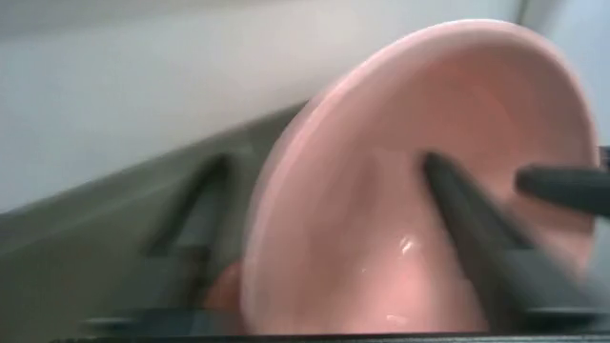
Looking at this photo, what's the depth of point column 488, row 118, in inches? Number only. 6.3
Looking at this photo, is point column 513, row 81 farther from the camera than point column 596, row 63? no
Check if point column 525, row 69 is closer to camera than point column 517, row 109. yes
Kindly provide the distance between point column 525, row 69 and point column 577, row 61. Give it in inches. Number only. 6.0
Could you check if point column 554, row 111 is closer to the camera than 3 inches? no
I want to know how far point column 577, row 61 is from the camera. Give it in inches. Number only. 8.9
